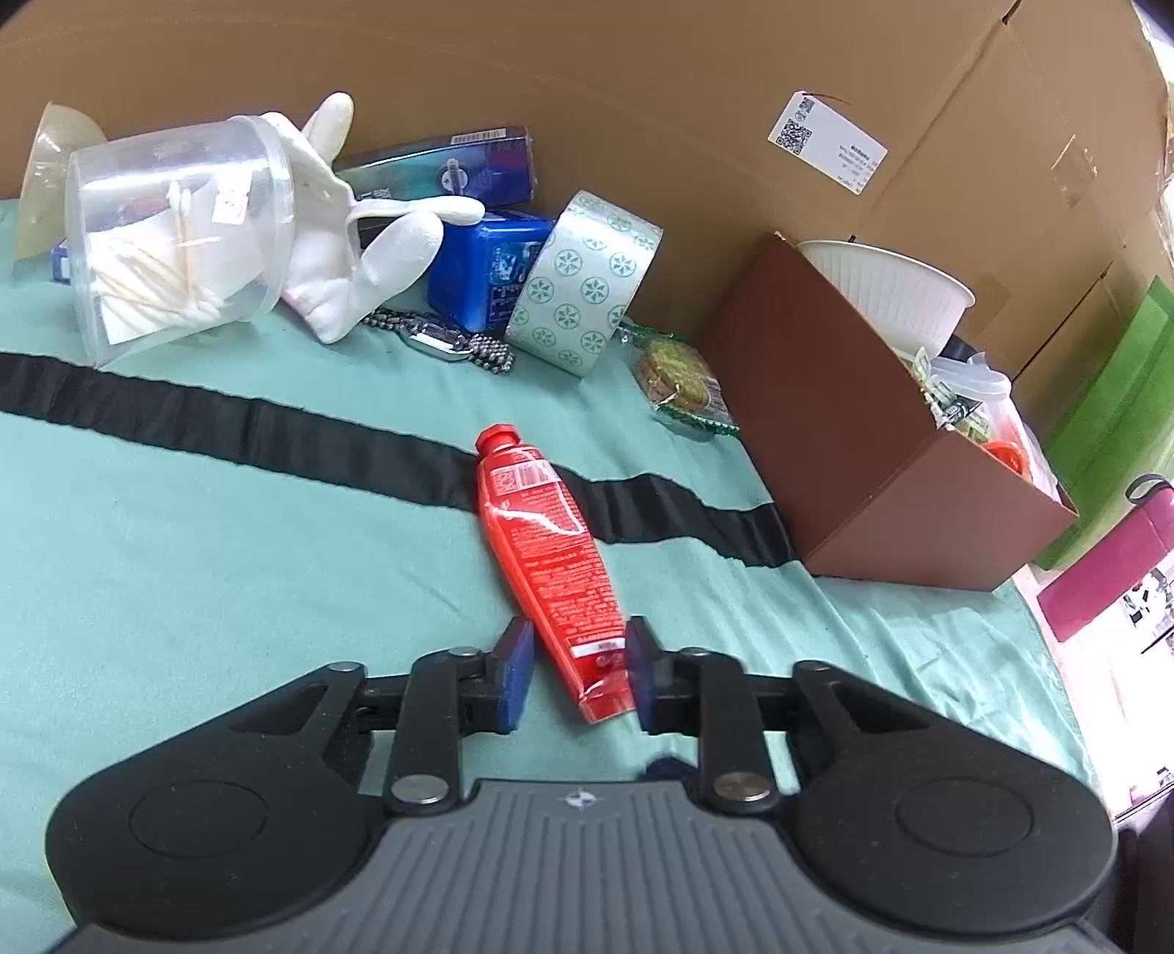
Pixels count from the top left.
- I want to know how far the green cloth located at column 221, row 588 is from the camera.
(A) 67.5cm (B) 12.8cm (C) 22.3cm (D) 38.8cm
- B
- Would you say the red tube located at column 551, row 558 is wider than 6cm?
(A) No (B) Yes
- A
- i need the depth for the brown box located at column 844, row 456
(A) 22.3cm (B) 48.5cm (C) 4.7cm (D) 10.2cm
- A
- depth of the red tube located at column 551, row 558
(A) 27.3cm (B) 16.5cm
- B
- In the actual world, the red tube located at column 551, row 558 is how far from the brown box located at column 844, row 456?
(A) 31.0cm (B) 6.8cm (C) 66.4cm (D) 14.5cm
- D
